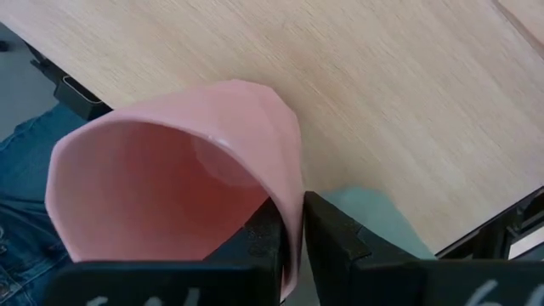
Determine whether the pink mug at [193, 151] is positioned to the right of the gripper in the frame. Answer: no
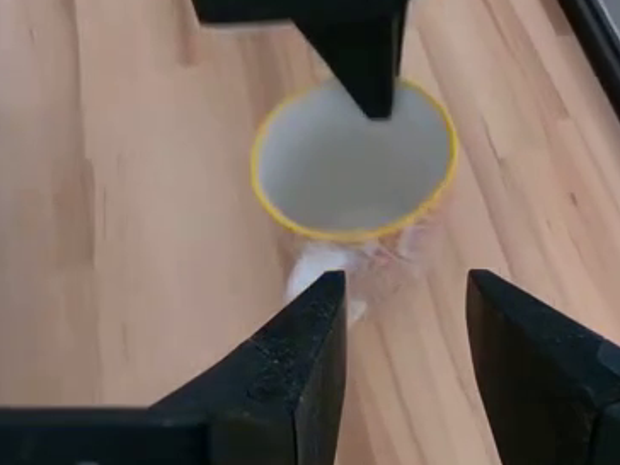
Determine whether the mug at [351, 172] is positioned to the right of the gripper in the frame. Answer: no
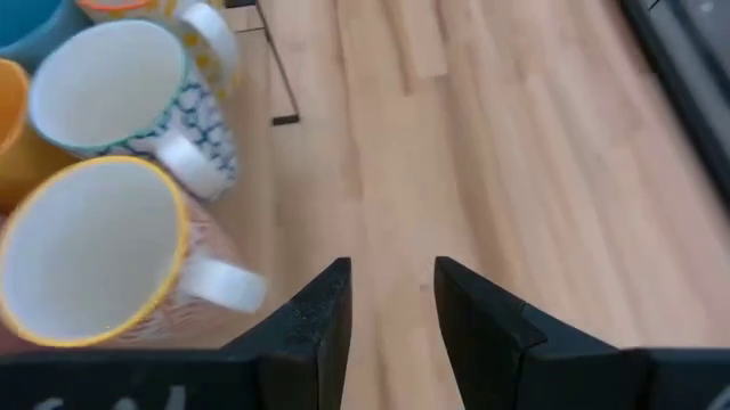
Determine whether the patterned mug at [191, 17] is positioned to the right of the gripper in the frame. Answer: no
